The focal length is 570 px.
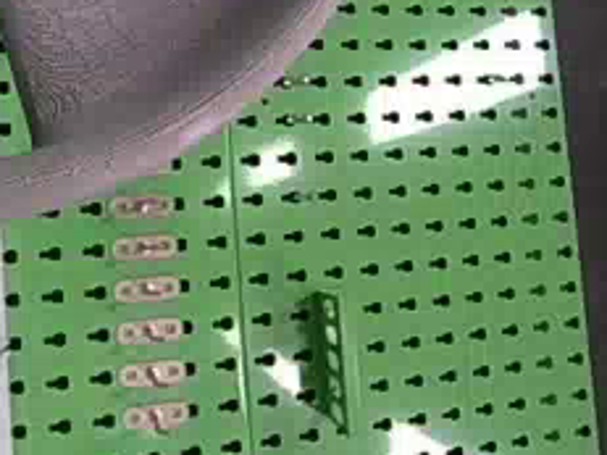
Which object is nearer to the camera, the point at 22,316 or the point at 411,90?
the point at 22,316

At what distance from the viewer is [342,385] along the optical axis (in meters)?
0.662

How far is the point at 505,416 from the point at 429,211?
28.7 cm

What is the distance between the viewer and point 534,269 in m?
0.826

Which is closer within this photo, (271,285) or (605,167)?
(271,285)

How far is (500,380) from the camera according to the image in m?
0.801

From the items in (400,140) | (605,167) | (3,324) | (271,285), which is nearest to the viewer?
(3,324)

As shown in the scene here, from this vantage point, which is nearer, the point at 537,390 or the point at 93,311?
the point at 93,311

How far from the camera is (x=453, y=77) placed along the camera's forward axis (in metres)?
0.799

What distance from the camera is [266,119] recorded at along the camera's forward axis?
70.5cm

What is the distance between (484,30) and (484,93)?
0.089 meters

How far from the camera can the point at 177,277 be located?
0.661 m

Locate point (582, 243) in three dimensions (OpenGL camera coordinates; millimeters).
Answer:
(416, -22, -936)

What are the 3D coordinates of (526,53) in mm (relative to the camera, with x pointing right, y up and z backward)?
(306, 243, -836)

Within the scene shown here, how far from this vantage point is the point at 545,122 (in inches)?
33.08

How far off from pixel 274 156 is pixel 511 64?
0.369 m

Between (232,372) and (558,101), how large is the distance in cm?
58.5

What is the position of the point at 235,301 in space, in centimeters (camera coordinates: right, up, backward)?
(-8.4, -8.8, -68.4)

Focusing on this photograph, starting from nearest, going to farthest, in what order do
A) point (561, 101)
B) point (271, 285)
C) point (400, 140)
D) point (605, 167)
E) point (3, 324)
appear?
point (3, 324) → point (271, 285) → point (400, 140) → point (561, 101) → point (605, 167)

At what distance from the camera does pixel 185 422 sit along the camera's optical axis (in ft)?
2.159

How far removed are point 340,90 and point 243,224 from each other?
21.6 centimetres

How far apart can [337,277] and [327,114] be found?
207 mm

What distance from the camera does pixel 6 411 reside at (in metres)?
0.576
